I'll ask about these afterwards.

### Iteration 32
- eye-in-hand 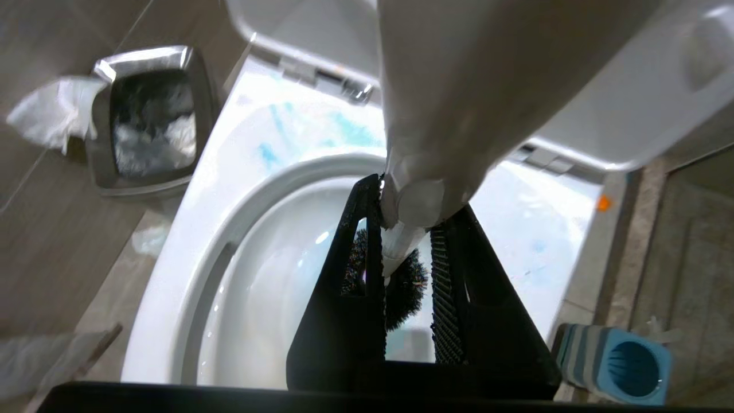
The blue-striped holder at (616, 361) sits 59 centimeters from the camera.

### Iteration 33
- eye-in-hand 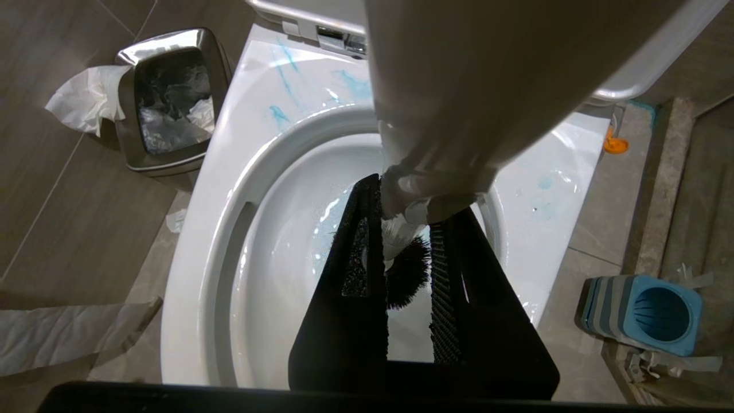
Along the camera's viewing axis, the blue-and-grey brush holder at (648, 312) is 59 centimeters out.
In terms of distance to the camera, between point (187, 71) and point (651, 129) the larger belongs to point (651, 129).
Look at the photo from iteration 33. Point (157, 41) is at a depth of 58 centimeters.
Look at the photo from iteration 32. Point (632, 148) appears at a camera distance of 32 centimeters.
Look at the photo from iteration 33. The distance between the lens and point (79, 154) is 60 centimeters.
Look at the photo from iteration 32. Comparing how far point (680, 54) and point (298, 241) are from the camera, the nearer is point (680, 54).
